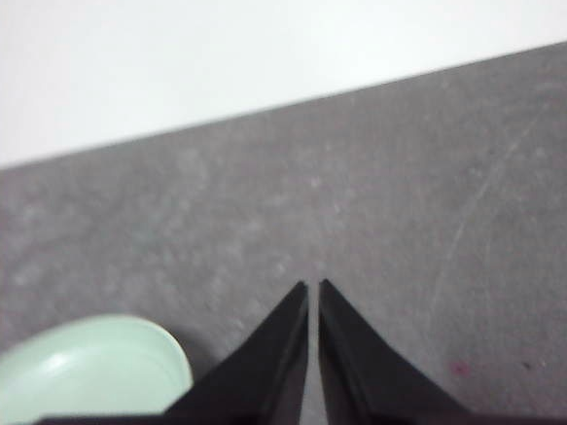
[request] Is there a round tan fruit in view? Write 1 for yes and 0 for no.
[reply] 0
